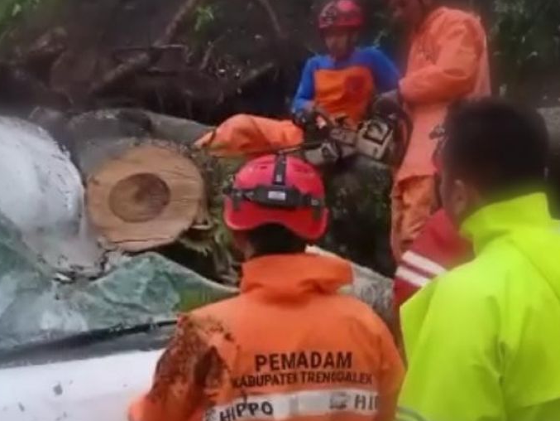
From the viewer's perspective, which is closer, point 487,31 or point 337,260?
point 337,260

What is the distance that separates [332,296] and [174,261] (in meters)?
1.79

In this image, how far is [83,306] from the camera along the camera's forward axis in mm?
3713

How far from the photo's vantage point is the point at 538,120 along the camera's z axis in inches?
104

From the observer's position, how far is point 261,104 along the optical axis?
29.2 ft

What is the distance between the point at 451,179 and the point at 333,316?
46cm

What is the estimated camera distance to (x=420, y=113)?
615cm

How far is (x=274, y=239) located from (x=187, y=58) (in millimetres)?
6071

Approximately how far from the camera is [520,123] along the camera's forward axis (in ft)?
8.55

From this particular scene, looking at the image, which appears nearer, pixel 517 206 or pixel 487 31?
pixel 517 206

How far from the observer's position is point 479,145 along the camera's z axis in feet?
8.56

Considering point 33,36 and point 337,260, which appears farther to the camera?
point 33,36

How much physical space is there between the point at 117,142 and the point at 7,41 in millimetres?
5984

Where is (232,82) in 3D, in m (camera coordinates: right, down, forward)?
(-0.31, -0.85, 8.71)

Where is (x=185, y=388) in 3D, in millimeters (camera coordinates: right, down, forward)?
(-213, 400, 2958)

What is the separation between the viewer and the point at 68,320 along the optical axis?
361 cm

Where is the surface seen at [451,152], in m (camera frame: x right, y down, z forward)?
(0.35, -0.12, 2.64)

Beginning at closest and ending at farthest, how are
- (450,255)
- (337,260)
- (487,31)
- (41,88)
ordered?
(337,260) → (450,255) → (41,88) → (487,31)

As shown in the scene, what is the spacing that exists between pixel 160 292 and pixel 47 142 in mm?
1044

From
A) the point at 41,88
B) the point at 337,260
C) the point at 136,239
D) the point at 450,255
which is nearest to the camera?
the point at 337,260

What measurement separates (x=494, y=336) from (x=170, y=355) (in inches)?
34.1

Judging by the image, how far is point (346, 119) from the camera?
21.6 feet

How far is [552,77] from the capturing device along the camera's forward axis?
9.61 m
